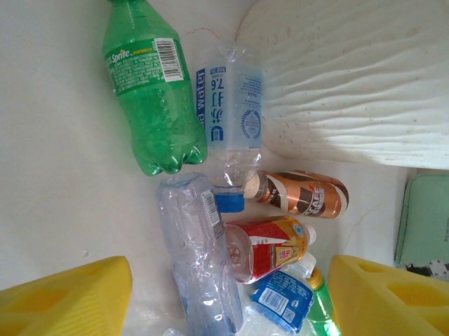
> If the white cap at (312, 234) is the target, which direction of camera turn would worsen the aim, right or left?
Left.
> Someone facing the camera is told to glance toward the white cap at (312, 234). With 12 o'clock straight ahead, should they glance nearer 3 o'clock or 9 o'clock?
9 o'clock.
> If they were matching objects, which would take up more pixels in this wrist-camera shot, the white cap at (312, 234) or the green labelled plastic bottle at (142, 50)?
The green labelled plastic bottle.
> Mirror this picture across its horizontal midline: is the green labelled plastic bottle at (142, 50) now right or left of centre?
Left.
